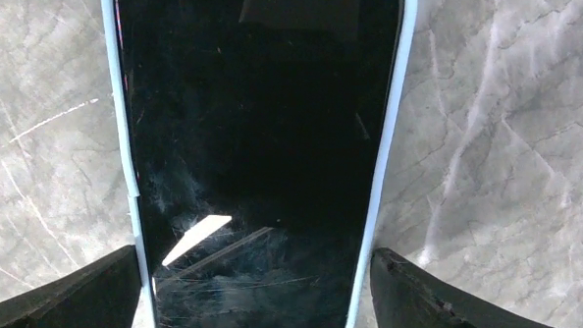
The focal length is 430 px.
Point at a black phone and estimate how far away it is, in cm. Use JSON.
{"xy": [254, 50], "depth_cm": 11.1}
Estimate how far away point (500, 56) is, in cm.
11.5
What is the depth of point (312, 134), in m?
0.120
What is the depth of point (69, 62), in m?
0.121
